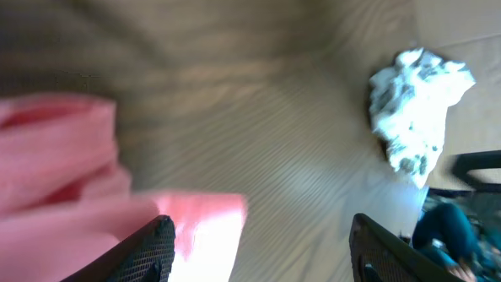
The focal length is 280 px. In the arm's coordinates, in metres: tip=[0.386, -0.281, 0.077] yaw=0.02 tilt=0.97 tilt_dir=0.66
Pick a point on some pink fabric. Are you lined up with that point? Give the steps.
Pink fabric: pixel (62, 208)
Where the gripper would land if lowered vertically: (134, 196)
Error right in the image ≈ -0.037 m
Error up in the image ≈ 0.001 m
Image right, in the arm's axes = (cos(yaw), sin(yaw)) = (cos(0.02), sin(0.02)) = (1.000, 0.020)
Image up, in the arm's axes = (-sin(yaw), cos(yaw)) = (-0.020, 1.000)
Move = error right × image right + error up × image up = -0.037 × (1.000, 0.020) + 0.001 × (-0.020, 1.000) = (-0.037, 0.000) m
Target = tip + move = (0.386, -0.281) + (-0.037, 0.000) = (0.349, -0.281) m
Distance to move = √((-0.037)² + 0.000²) = 0.037 m
Lined up (within 0.02 m)? 0.037 ≥ 0.02, so no
